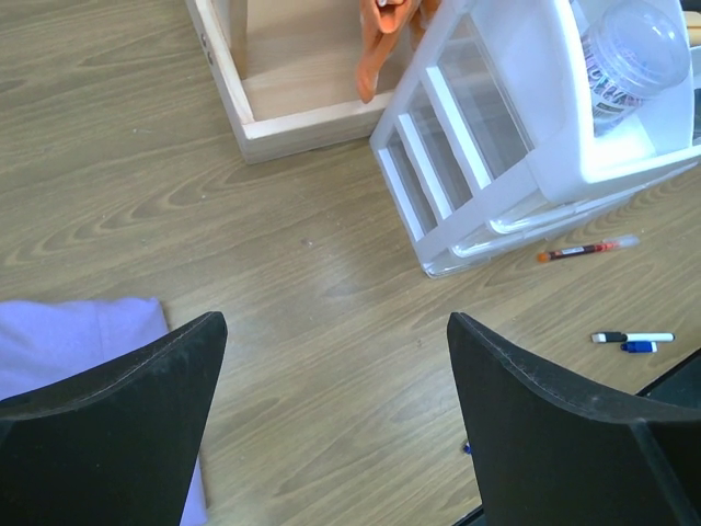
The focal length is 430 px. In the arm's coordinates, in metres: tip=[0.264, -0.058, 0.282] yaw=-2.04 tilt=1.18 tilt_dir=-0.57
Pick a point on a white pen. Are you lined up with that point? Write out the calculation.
White pen: pixel (602, 336)
Spot straight below the gripper: (281, 370)
Gap right in the image ≈ 0.352 m
Gap up in the image ≈ 0.038 m
Image right, in the arm's axes = (cos(yaw), sin(yaw)) = (cos(-2.04), sin(-2.04)) = (-0.452, -0.892)
Image up, in the arm's axes = (-sin(yaw), cos(yaw)) = (0.892, -0.452)
Move = gap right × image right + gap up × image up = 0.352 × (-0.452, -0.892) + 0.038 × (0.892, -0.452) = (-0.125, -0.331) m
Goal = tip + move = (0.264, -0.058) + (-0.125, -0.331) = (0.139, -0.389) m
Distance to move = √((-0.125)² + (-0.331)²) = 0.354 m
Lined up (within 0.02 m)? 0.354 ≥ 0.02, so no
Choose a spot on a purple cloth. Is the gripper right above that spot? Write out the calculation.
Purple cloth: pixel (49, 342)
Spot straight below the gripper: (281, 370)
Gap right in the image ≈ -0.176 m
Gap up in the image ≈ 0.016 m
Image right, in the arm's axes = (cos(yaw), sin(yaw)) = (cos(-2.04), sin(-2.04)) = (-0.452, -0.892)
Image up, in the arm's axes = (-sin(yaw), cos(yaw)) = (0.892, -0.452)
Move = gap right × image right + gap up × image up = -0.176 × (-0.452, -0.892) + 0.016 × (0.892, -0.452) = (0.094, 0.150) m
Goal = tip + move = (0.264, -0.058) + (0.094, 0.150) = (0.358, 0.092) m
Distance to move = √(0.094² + 0.150²) = 0.177 m
Lined up (within 0.02 m)? 0.177 ≥ 0.02, so no
